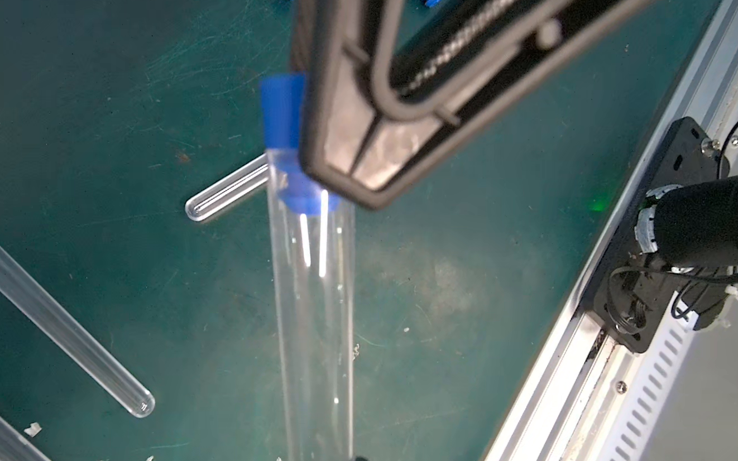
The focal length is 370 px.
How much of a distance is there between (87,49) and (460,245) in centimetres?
27.0

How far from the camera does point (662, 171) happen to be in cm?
36.0

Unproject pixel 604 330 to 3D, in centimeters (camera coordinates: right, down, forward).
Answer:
(19.2, 7.9, 33.6)

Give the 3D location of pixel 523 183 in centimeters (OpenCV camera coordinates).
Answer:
(11.9, -3.4, 31.6)

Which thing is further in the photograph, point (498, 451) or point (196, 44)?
point (498, 451)

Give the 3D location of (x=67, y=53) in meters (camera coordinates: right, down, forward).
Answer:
(-0.173, -0.096, 0.198)

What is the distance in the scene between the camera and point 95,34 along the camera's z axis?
0.204m

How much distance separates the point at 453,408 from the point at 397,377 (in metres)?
0.050

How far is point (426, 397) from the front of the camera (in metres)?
0.270

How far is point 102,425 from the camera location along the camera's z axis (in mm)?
190

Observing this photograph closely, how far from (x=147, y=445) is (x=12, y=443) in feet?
0.223

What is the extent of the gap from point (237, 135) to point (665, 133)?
375 millimetres

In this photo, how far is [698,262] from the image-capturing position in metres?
0.319

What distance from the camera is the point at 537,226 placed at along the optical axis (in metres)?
0.319

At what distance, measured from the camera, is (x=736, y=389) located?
39.2 centimetres

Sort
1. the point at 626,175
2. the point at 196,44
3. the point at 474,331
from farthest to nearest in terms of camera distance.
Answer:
1. the point at 626,175
2. the point at 474,331
3. the point at 196,44

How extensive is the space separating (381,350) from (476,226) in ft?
0.372

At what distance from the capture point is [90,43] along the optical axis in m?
0.203

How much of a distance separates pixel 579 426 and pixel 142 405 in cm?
32.5

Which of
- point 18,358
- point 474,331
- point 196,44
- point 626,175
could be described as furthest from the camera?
point 626,175

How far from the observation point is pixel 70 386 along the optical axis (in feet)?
0.609

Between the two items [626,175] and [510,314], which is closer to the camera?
[510,314]

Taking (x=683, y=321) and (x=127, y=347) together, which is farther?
(x=683, y=321)
